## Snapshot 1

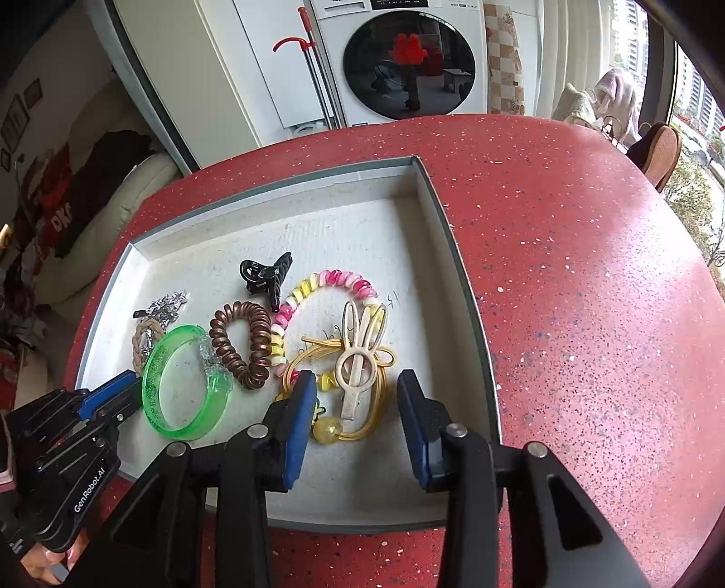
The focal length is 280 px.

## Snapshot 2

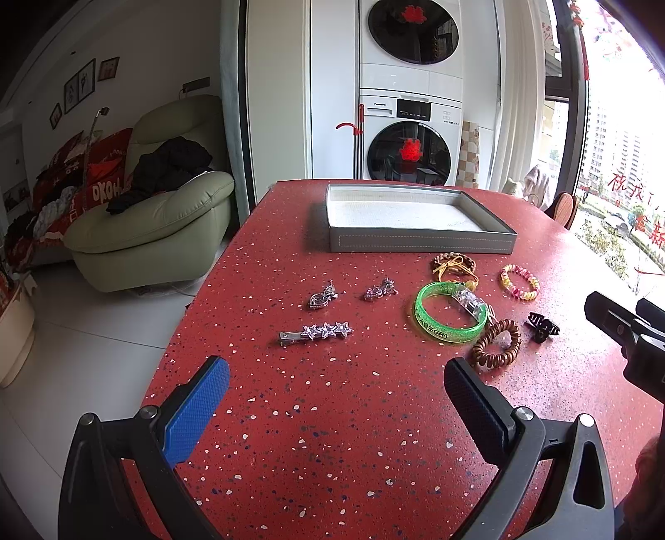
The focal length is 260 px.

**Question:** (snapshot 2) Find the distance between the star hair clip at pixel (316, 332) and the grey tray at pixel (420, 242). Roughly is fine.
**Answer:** Just about 20 cm.

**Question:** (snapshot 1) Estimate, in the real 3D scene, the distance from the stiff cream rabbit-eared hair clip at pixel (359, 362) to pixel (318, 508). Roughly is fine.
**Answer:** That's roughly 8 cm.

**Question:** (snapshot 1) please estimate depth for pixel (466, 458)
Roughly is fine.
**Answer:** Looks like 6 cm.

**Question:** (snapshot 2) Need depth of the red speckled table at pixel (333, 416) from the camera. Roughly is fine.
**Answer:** The camera is 16 cm from the red speckled table at pixel (333, 416).

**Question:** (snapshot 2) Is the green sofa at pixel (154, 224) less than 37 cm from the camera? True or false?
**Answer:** False.

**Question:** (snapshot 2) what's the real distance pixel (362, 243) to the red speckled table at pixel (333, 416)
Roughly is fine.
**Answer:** That's roughly 22 cm.

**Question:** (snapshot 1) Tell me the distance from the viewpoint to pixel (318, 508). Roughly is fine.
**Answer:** The depth is 11 cm.

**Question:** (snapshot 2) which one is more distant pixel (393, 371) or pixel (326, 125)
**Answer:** It would be pixel (326, 125).

